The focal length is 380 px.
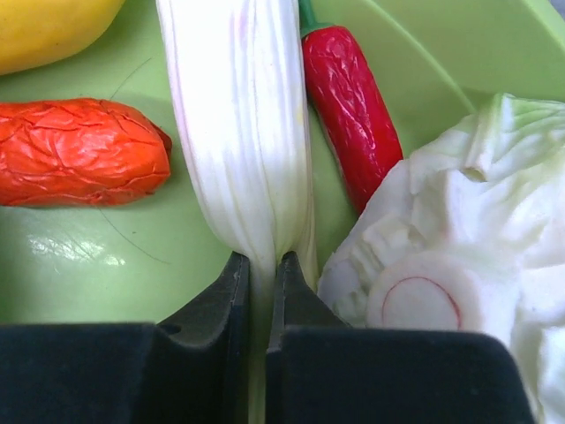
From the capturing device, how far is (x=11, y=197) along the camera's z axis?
122 mm

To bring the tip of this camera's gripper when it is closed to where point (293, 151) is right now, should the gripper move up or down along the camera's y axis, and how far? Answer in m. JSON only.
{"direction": "up", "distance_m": 0.038}

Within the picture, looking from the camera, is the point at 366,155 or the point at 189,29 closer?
the point at 189,29

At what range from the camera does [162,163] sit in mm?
129

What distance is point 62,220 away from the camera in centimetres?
14.4

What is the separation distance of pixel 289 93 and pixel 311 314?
0.237 ft

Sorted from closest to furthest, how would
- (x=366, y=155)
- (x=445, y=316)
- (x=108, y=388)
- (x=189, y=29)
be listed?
1. (x=108, y=388)
2. (x=445, y=316)
3. (x=189, y=29)
4. (x=366, y=155)

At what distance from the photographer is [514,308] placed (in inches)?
3.37

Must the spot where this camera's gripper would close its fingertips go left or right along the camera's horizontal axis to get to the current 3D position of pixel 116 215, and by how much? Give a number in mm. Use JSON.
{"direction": "left", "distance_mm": 59}

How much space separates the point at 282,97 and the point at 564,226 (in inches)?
3.34

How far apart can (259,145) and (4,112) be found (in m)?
0.080

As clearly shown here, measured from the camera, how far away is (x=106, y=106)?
12.4cm

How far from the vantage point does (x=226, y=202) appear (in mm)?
122

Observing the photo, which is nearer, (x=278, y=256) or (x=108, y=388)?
(x=108, y=388)

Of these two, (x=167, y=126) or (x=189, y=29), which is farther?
(x=167, y=126)

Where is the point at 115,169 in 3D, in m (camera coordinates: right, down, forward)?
(-0.053, -0.014, 0.121)

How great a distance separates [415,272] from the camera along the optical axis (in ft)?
0.315

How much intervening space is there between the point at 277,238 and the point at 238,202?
0.018m

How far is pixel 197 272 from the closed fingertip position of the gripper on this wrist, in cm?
3.1

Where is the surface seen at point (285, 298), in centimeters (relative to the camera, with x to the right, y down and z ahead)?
(0.1, 2.1, 9.4)

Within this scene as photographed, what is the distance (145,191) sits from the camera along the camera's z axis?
0.132 m

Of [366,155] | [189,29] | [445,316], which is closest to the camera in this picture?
[445,316]

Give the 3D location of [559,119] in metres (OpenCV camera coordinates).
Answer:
(0.082, -0.027, 0.113)

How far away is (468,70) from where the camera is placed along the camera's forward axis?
0.457ft

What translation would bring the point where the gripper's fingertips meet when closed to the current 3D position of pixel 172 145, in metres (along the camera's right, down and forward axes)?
(-0.040, -0.045, 0.008)

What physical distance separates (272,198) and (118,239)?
0.067m

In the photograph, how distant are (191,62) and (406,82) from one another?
0.294ft
